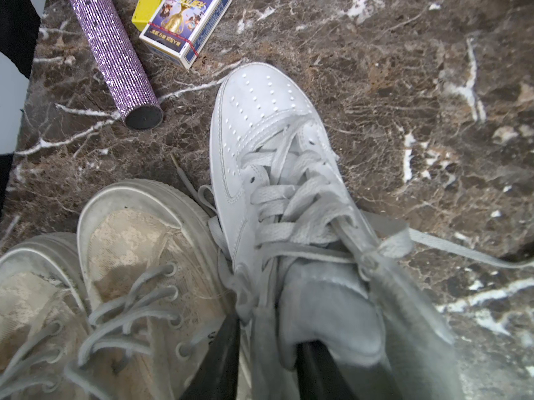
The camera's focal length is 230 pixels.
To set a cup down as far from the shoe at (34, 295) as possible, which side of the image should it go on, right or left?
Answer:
right
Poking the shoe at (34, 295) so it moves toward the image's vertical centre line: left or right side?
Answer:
left
